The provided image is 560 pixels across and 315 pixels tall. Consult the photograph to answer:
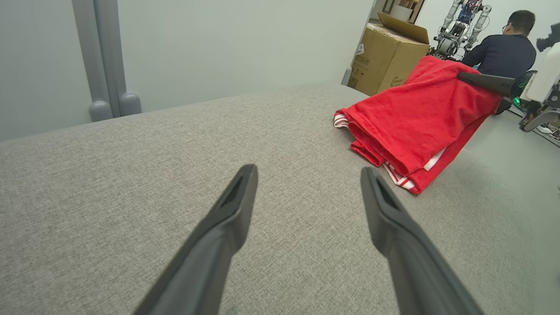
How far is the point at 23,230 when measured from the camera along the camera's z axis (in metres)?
0.161

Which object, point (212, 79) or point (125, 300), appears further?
point (212, 79)

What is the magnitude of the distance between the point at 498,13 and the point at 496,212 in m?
2.644

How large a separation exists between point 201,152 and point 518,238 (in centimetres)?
37.6

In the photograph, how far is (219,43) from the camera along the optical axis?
60.4cm

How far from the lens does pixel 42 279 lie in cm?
14.2

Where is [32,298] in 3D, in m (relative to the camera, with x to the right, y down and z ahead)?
(-0.127, 0.072, 0.134)

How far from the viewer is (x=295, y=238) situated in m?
0.198

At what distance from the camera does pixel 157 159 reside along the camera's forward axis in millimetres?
236

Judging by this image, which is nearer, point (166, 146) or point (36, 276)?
point (36, 276)

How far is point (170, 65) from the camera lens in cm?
55.8

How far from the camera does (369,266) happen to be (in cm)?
19.3

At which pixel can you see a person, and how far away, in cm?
(503, 54), 150.0 cm

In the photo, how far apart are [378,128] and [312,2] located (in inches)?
22.01

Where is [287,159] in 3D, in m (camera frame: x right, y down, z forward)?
(0.009, 0.003, 0.275)

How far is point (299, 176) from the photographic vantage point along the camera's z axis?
0.256 meters

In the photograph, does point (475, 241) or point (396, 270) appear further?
point (475, 241)

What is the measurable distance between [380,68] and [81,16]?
0.959m
